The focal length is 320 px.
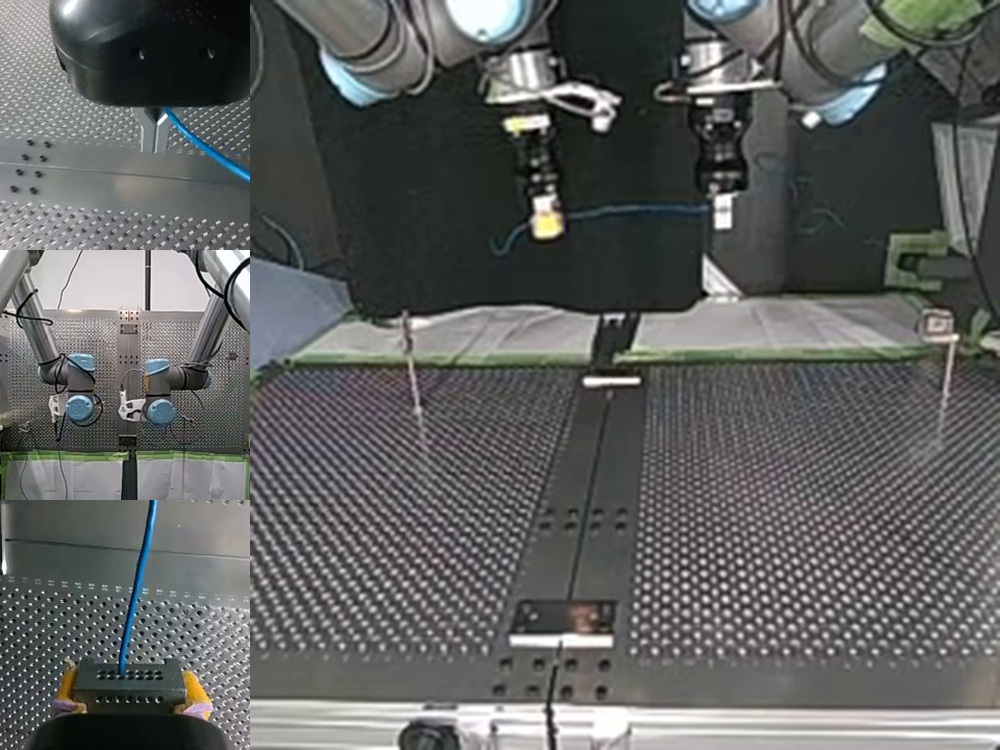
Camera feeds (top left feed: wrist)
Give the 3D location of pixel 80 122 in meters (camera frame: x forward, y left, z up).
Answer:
(0.581, 0.081, 0.005)

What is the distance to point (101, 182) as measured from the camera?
49.7 cm

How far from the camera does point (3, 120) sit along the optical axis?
583 mm

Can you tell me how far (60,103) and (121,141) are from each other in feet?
0.486

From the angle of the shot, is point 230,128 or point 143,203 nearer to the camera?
point 143,203

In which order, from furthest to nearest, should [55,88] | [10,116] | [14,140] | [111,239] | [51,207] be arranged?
[55,88]
[10,116]
[14,140]
[51,207]
[111,239]

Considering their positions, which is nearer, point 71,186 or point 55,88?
point 71,186

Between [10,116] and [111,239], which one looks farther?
[10,116]

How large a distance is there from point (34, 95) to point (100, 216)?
290 mm

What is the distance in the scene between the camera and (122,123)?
0.581 m

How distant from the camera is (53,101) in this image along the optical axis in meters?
0.615

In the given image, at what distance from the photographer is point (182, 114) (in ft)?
1.969

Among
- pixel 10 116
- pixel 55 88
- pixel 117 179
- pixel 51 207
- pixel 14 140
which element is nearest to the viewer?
pixel 51 207

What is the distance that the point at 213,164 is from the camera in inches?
20.62

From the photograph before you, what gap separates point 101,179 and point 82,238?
0.096 metres

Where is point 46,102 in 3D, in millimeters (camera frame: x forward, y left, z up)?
(614, 151, 43)

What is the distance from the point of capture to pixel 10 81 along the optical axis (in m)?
0.652

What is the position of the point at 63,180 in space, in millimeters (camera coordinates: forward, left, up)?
(499, 98, -88)

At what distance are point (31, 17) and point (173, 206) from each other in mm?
603

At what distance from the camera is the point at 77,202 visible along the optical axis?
475 millimetres

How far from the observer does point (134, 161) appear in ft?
1.722

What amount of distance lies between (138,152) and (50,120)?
0.579ft

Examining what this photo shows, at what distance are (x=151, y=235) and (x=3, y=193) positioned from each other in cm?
23.3
